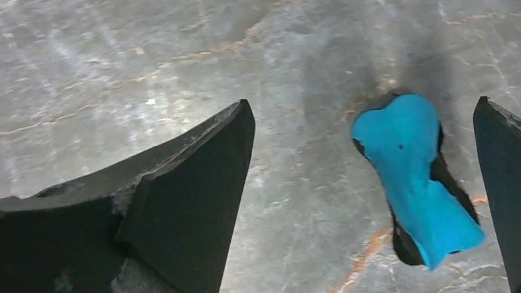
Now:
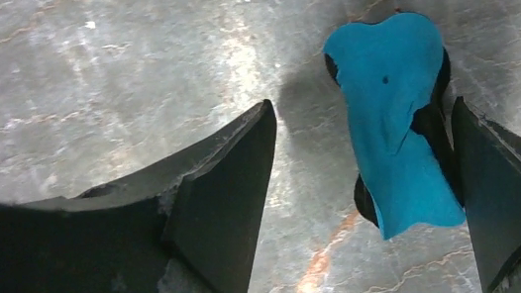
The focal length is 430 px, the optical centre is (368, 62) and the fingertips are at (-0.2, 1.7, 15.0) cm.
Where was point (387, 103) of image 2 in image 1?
[406, 163]
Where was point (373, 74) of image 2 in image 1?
[392, 144]
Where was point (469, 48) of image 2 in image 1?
[452, 119]
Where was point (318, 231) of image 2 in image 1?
[333, 274]
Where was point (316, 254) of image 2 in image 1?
out of view
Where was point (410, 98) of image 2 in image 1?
[422, 156]
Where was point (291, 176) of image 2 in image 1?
[313, 226]
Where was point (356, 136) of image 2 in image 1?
[388, 190]
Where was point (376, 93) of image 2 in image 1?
[397, 157]
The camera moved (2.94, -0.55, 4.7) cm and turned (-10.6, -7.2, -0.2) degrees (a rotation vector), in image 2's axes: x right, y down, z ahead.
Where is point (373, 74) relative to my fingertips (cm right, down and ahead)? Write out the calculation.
Match in image 1: (392, 144)
Lens distortion: small
Without the rotation = (392, 144) rotated by (10.6, 7.2, 0.2) degrees = (446, 64)
Disparity in x = 446 − 373 = 73 px
Pixels from centre = 446 − 368 = 78 px
Depth = (focal length × move right − pixels from centre × move ahead) ÷ disparity = (430 × 2.94 − 78 × 4.7) ÷ 73 = (1264.2 − 366.6) ÷ 73 = 897.6 ÷ 73 = 12.3 cm
Right of the camera = (x − centre x) × depth ÷ focal length = (373 − 368) × 12.3 ÷ 430 = 0.1 cm
Down from the camera = (y − centre y) × depth ÷ focal length = (74 − 62) × 12.3 ÷ 430 = 0.3 cm
From the fingertips = (right, down, depth) − fingertips = (0.1, 0.3, 12.3) − (-0.2, 1.7, 15.0) = (0.3, -1.4, -2.7) cm
Would closing now pinch that exact spot? no
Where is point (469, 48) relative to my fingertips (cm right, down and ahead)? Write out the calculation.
Match in image 1: (452, 119)
Lens distortion: small
Without the rotation = (452, 119) rotated by (10.6, 7.2, 0.2) degrees = (509, 40)
Disparity in x = 509 − 469 = 40 px
Pixels from centre = 509 − 368 = 141 px
Depth = (focal length × move right − pixels from centre × move ahead) ÷ disparity = (430 × 2.94 − 141 × 4.7) ÷ 40 = (1264.2 − 662.7) ÷ 40 = 601.5 ÷ 40 = 15.0 cm
Right of the camera = (x − centre x) × depth ÷ focal length = (469 − 368) × 15.0 ÷ 430 = 3.5 cm
Down from the camera = (y − centre y) × depth ÷ focal length = (48 − 62) × 15.0 ÷ 430 = -0.5 cm
From the fingertips = (right, down, depth) − fingertips = (3.5, -0.5, 15.0) − (-0.2, 1.7, 15.0) = (3.7, -2.2, 0.0) cm
Would closing now pinch that exact spot? no
